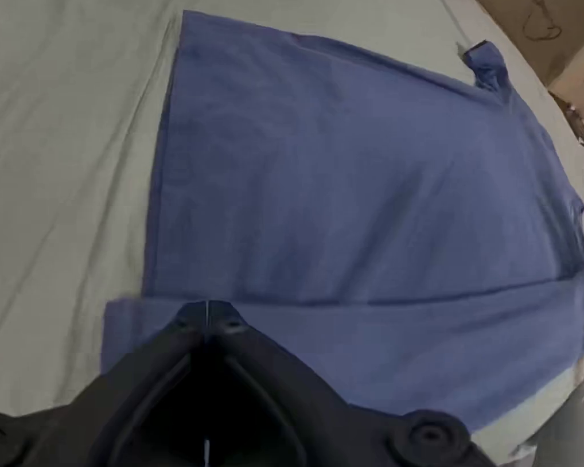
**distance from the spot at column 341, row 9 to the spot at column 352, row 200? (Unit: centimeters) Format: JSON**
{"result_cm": 29.2}

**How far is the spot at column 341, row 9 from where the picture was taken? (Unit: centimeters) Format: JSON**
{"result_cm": 36.5}

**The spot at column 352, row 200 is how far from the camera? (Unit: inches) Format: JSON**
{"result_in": 9.7}

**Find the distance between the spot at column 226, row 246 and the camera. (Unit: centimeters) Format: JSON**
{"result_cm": 19.8}

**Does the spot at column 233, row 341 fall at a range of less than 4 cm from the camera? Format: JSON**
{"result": false}

